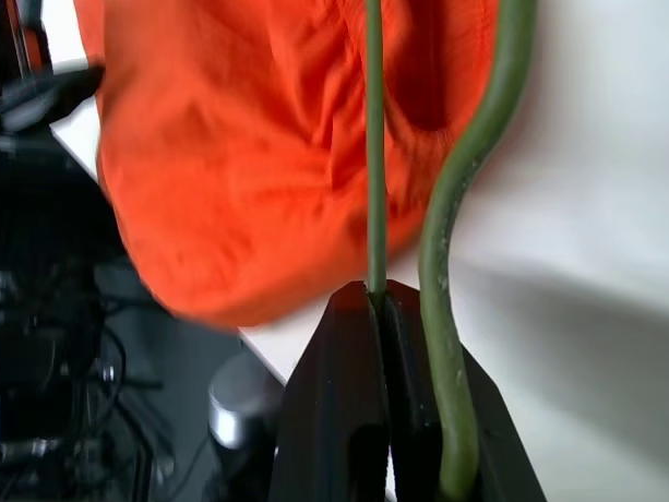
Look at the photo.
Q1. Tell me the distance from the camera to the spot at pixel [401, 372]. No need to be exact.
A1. 66mm

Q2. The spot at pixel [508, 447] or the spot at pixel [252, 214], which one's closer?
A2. The spot at pixel [508, 447]

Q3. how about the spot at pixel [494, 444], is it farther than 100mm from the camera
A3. No

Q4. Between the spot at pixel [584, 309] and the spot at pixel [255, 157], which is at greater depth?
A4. The spot at pixel [255, 157]

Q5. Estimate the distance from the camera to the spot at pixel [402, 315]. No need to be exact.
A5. 74mm

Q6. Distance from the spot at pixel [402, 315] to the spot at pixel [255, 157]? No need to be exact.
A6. 121mm

